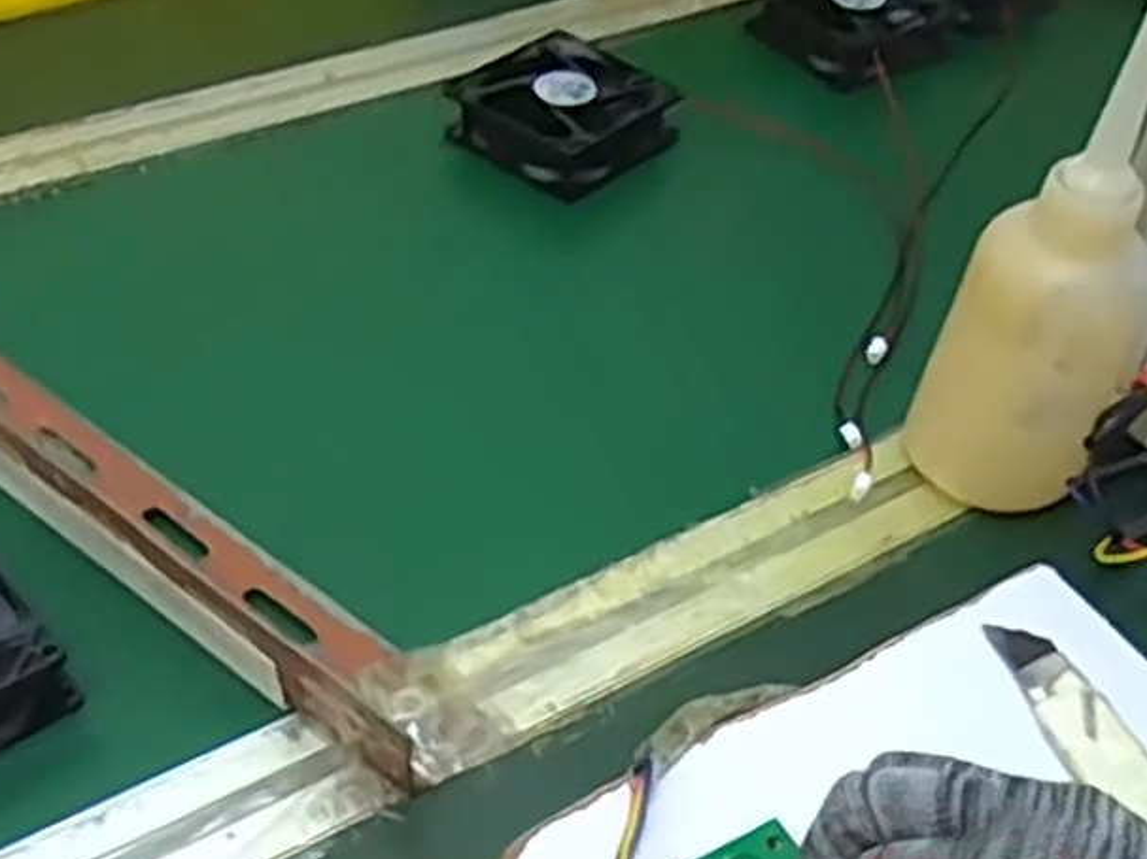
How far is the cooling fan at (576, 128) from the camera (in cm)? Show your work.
Edge pixels: (444, 87), (675, 140)
Real size ≈ 10.9 cm
Size in the image = √((675 - 444)² + (140 - 87)²) = 237 px
Focal length ≈ 1300 px
Depth = focal length × real size / size in the image = 1300 × 10.9 / 237 = 59.8 cm
